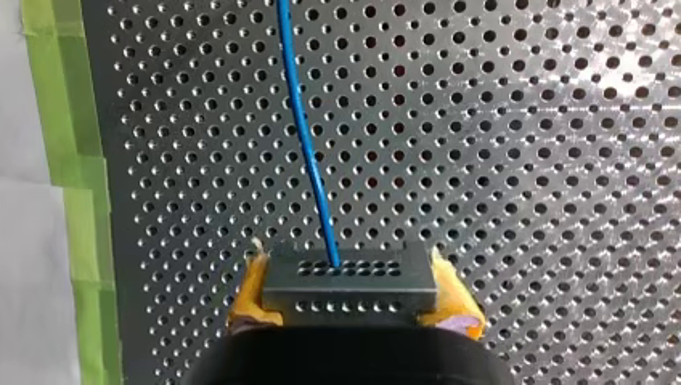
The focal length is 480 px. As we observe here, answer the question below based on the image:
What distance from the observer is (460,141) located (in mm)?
347

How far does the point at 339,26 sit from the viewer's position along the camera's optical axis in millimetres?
339

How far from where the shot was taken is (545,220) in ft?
1.153

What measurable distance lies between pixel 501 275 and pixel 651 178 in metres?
0.121

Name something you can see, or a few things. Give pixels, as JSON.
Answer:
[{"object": "blue cable", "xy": [305, 127]}, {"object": "dark grey connector", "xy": [350, 279]}]

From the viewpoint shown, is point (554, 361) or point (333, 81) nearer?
point (333, 81)

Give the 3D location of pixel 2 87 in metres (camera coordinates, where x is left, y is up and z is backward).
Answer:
(0.272, 0.095, -0.386)

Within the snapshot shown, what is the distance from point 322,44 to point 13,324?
382 mm

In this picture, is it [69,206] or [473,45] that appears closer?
[473,45]

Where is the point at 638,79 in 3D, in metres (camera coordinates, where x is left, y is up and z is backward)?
(-0.196, 0.084, -0.322)

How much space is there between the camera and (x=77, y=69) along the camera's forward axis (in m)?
0.373

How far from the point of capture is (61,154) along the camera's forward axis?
1.286 ft

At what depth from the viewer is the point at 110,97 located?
1.230 feet

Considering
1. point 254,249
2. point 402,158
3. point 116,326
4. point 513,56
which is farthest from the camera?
point 116,326

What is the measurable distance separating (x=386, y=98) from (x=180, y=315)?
24.8cm

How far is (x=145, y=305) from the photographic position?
1.361 ft

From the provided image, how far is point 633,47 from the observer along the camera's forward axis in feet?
1.042

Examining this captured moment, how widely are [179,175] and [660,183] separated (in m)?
0.353
